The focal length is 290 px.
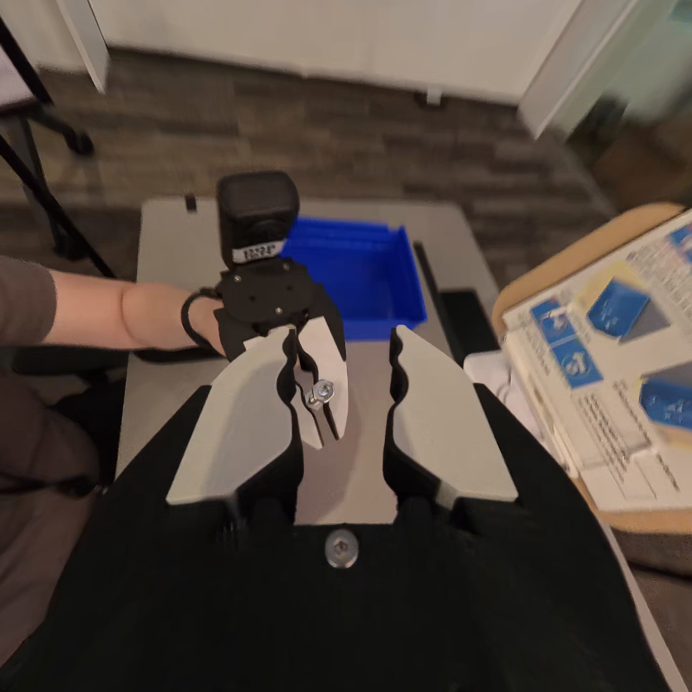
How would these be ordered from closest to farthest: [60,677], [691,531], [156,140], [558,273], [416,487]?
[60,677] → [416,487] → [691,531] → [558,273] → [156,140]

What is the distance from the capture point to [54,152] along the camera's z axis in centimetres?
149.9

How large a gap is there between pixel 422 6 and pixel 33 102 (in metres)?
2.661

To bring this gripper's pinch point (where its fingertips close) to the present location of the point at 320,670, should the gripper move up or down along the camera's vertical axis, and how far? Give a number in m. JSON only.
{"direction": "down", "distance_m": 0.049}

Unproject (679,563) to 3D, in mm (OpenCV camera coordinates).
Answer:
(1403, 914, 1222)

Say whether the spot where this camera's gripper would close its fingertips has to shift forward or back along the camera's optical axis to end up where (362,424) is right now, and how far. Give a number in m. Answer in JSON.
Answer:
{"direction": "forward", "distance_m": 0.350}

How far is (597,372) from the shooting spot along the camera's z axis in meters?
0.369

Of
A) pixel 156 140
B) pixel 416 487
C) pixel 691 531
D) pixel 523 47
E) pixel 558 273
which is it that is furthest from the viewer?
pixel 523 47

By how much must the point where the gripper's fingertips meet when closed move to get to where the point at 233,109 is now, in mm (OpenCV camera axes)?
(-747, -1574, 1791)

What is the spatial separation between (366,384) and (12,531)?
48.8cm

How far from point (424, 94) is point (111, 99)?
7.378 ft

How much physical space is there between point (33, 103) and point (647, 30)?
3.671 meters

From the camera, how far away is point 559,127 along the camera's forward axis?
2.732 meters

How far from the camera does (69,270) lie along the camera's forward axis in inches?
49.22

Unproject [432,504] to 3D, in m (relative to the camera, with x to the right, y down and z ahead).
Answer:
(0.020, 0.036, 0.066)

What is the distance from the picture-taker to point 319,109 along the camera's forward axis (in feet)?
6.994

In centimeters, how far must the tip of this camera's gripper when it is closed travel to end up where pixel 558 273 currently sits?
41.1

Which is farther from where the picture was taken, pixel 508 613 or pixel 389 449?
pixel 389 449

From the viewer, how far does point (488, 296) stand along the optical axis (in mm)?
675

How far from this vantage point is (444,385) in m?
0.092

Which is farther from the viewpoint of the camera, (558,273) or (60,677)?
(558,273)

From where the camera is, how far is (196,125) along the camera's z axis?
1.798 m

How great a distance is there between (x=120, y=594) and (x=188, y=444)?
31 mm

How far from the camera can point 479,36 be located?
7.365 feet

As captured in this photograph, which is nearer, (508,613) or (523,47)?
(508,613)

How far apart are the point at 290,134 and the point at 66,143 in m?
1.227

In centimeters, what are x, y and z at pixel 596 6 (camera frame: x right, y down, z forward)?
(180.8, -245.4, 209.7)
